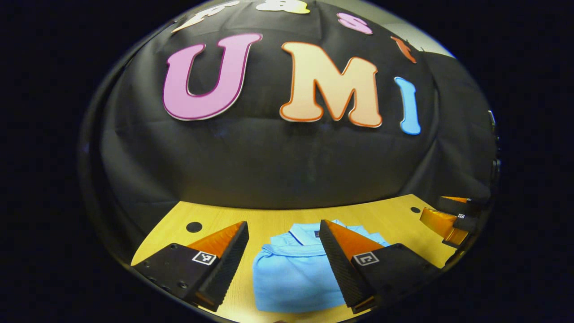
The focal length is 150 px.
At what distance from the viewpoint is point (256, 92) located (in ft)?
1.004

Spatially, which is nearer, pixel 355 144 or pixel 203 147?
pixel 203 147

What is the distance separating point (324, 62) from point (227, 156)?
40.5 centimetres

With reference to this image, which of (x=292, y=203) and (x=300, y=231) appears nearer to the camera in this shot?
(x=300, y=231)

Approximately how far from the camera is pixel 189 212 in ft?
1.181

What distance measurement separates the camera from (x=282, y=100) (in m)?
0.320

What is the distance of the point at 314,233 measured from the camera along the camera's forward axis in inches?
12.73

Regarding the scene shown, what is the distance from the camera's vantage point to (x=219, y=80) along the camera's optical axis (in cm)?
27.5

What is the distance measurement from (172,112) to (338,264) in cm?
47.6

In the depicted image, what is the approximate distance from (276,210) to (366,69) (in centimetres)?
60.7

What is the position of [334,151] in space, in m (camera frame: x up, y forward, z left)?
(0.036, 0.381, -0.132)

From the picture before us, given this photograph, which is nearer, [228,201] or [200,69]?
[200,69]

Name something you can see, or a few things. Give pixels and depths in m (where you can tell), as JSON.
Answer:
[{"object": "table", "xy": [224, 220], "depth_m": 0.364}, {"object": "shirt", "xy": [291, 274]}]

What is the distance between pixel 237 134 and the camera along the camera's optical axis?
334 mm

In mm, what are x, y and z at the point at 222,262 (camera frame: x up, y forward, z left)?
(-72, 63, 41)

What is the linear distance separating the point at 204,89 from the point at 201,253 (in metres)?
0.394

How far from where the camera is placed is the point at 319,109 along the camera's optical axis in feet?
1.100

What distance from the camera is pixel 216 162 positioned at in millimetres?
353
